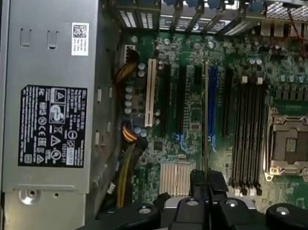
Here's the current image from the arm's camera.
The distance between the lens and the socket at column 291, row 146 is 0.392 m.
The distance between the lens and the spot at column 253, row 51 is 0.380 m.
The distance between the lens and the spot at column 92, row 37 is 0.233 m.
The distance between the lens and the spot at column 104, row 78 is 0.283 m.
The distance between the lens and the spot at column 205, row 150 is 0.383 m.
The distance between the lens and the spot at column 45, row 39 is 0.232 m.
